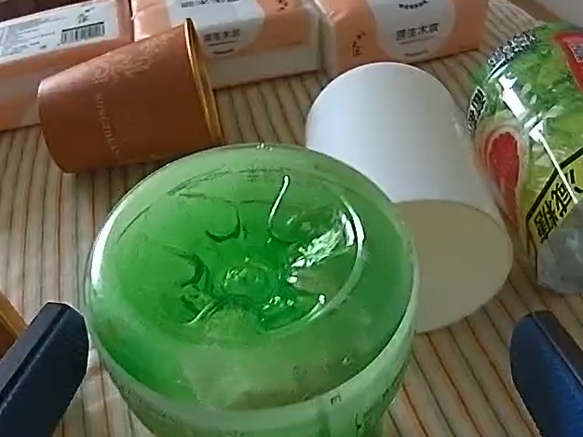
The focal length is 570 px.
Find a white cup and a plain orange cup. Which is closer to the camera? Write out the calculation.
White cup: pixel (387, 119), depth ≈ 21.1 cm
Plain orange cup: pixel (139, 102), depth ≈ 26.3 cm
Depths: 21.1 < 26.3
Closer: white cup
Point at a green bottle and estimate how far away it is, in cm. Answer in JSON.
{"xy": [252, 279], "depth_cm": 9.9}
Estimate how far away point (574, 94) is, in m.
0.210
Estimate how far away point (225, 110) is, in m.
0.339
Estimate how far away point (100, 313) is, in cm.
9.6
